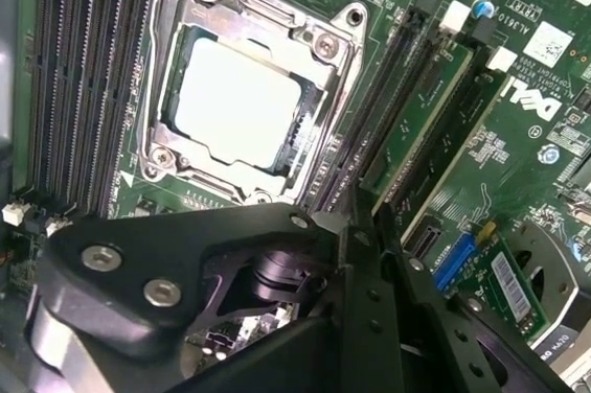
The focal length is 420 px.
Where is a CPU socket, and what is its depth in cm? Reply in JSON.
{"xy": [246, 95], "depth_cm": 15.9}
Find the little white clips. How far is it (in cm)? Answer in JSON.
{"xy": [502, 60], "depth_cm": 13.3}
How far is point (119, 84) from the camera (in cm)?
16.6
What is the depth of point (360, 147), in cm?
17.1
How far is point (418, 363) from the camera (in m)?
0.093
